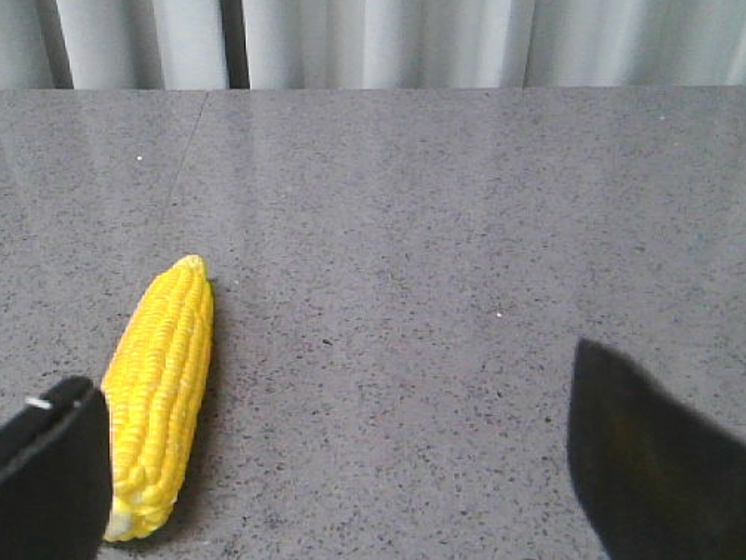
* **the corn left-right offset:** left: 8 cm
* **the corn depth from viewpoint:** 33 cm
